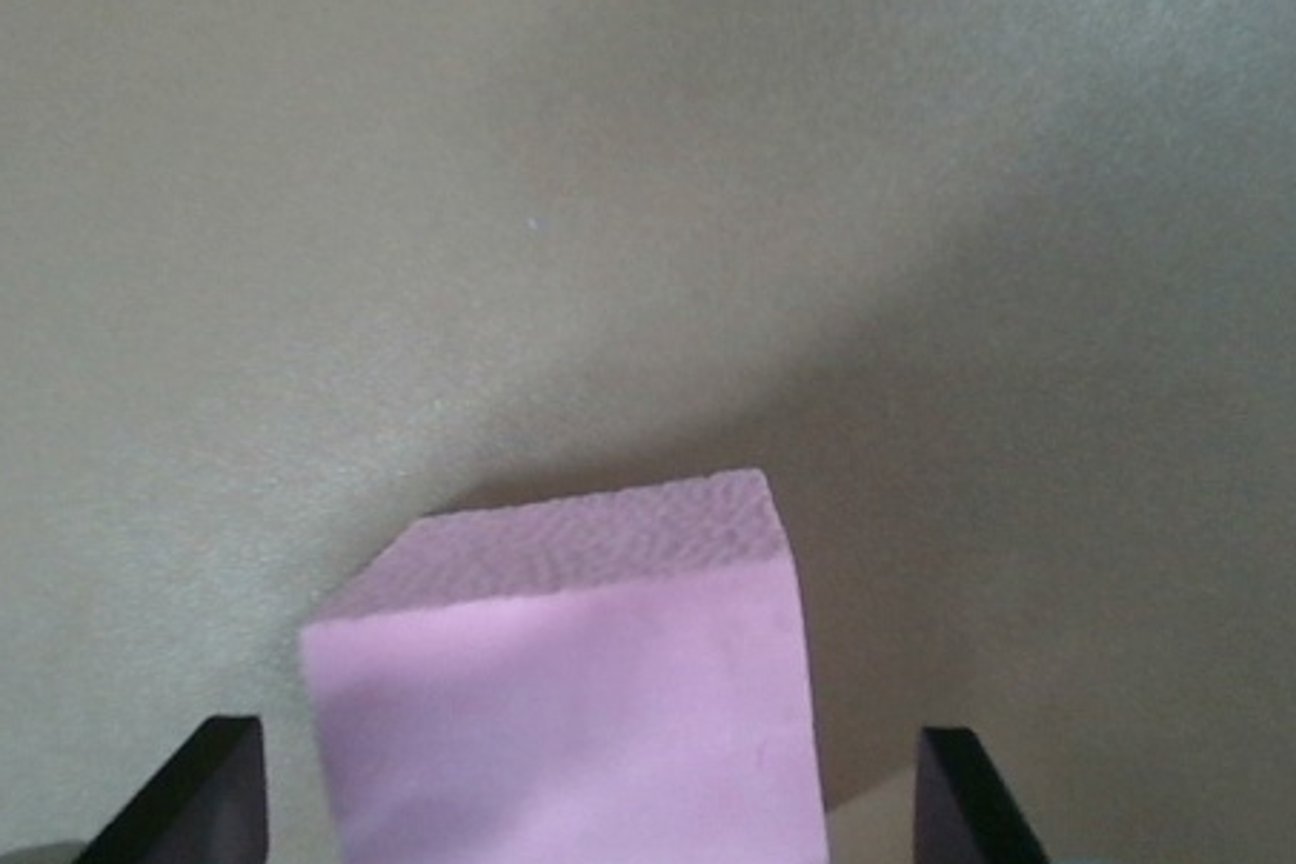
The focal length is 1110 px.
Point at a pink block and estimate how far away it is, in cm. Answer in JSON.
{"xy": [559, 690], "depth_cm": 13.3}
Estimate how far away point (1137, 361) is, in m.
0.188
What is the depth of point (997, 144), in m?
0.186
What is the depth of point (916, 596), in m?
0.191
